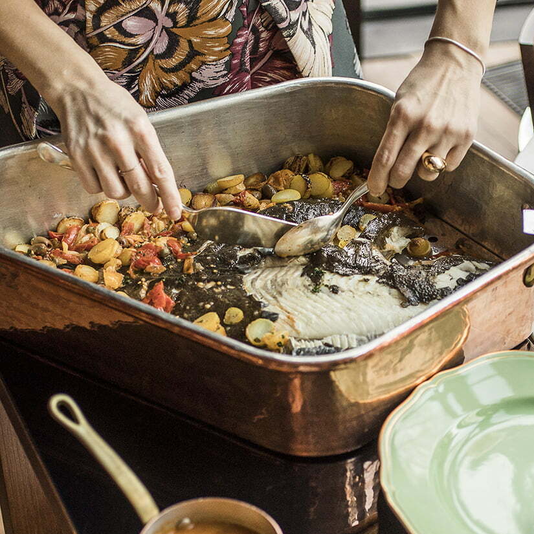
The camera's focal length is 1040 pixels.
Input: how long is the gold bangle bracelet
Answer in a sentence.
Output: The longest side of the gold bangle bracelet is approximately 5.7 cm.
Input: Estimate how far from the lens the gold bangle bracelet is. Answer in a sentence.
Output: The gold bangle bracelet sits 101.3 cm from the camera.
